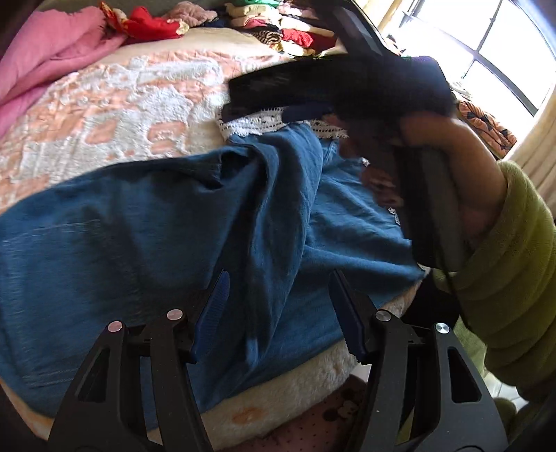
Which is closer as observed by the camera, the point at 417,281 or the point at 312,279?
the point at 312,279

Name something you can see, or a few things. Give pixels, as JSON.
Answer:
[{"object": "white lace hem", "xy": [250, 125]}, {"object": "green sleeve", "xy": [503, 261]}, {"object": "window", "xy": [503, 52]}]

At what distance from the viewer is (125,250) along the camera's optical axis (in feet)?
0.39

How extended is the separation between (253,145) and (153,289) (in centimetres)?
13.7

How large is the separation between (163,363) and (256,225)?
4.42 inches

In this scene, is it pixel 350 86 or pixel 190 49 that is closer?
pixel 350 86

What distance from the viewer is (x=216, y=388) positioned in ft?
0.34

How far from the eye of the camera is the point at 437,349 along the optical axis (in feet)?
0.16

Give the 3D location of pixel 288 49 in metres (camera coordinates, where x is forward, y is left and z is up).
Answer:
(1.255, -0.084, 1.334)

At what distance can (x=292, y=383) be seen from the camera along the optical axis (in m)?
0.13

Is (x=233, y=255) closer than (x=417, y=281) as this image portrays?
Yes

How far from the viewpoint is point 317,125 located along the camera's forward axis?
11.07 inches

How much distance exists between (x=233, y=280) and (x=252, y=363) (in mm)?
58

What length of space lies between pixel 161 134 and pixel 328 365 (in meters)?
0.29

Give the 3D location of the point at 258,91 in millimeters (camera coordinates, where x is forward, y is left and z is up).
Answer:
(104, 11, 73)

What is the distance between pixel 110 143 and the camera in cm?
17.7

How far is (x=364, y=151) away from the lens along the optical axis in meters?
0.12

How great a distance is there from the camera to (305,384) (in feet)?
0.46
